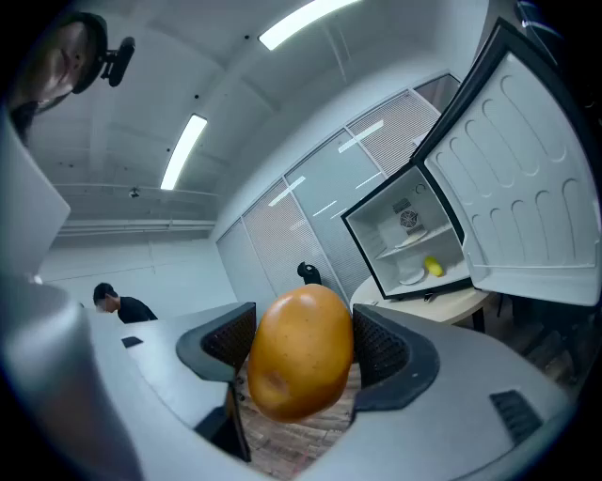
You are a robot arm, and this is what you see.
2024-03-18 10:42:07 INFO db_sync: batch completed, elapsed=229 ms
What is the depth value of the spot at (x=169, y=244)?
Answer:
About 2.19 m.
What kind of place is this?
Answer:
It is an indoor room with a white ceiling and glass partition panels, like an office or lab.
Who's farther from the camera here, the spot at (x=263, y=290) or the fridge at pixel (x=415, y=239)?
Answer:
The spot at (x=263, y=290).
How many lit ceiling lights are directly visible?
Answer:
Two lights.
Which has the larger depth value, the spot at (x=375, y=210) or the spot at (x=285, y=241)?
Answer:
The spot at (x=285, y=241).
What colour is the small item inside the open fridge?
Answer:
The small item inside the fridge is yellow.
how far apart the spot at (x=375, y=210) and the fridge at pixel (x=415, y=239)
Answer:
About 0.28 m.
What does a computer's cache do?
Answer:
A cache keeps frequently used data close at hand so it can be accessed faster.
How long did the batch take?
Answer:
The batch took 229 ms.
